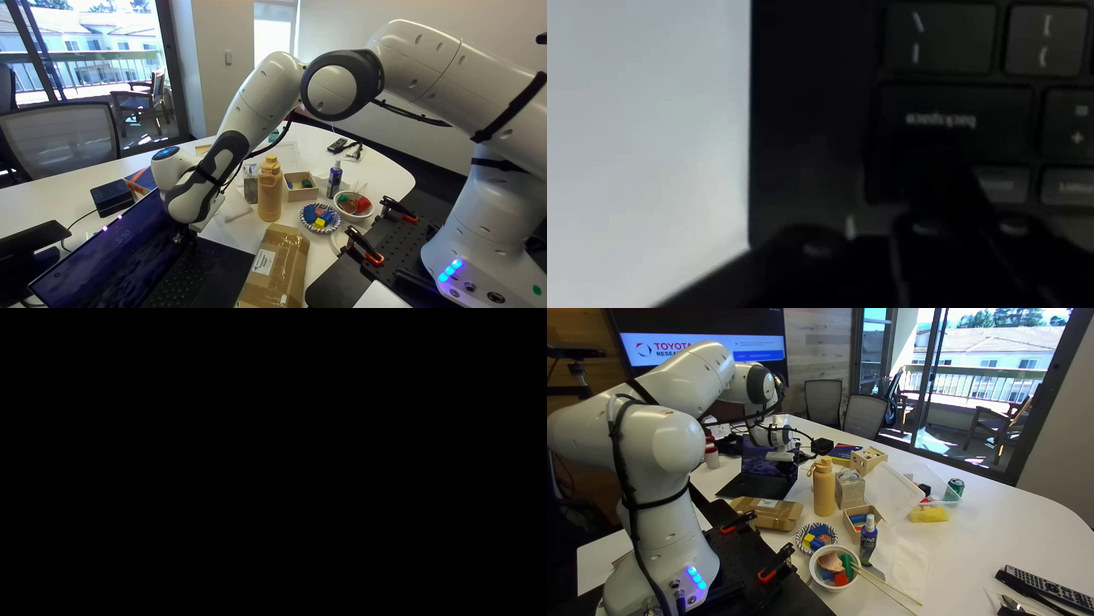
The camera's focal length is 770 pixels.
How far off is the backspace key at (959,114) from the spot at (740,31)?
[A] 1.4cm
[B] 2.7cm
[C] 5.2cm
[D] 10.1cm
C
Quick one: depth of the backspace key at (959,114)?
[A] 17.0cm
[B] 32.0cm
A
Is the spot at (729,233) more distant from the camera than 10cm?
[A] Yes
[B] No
A
